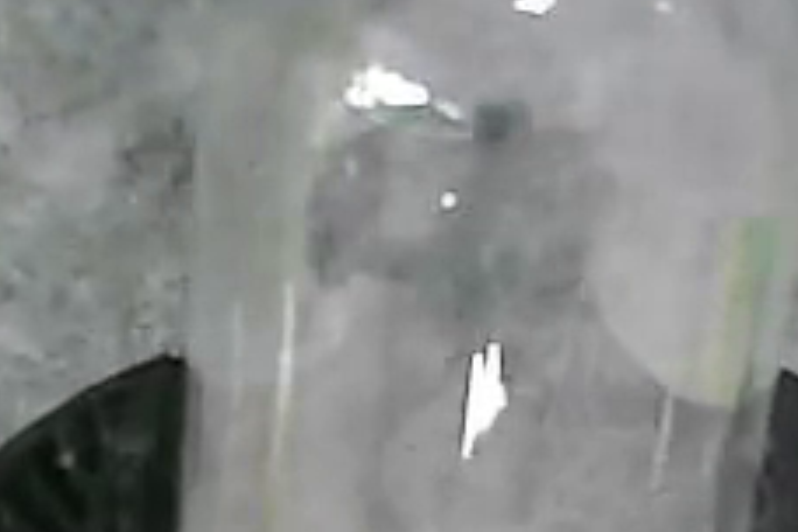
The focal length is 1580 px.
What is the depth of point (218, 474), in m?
0.13
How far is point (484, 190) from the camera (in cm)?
12.3
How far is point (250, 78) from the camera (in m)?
0.12
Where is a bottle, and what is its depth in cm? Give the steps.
Location: (505, 134)
Edges: (194, 294), (774, 337)
Size in pixels = sqrt((774 - 194)^2 + (337 - 294)^2) = 582 px
Actual size: about 4.8 cm
Distance = focal length * actual size / size in pixels = 1580 * 4.8 / 582 = 13.0 cm
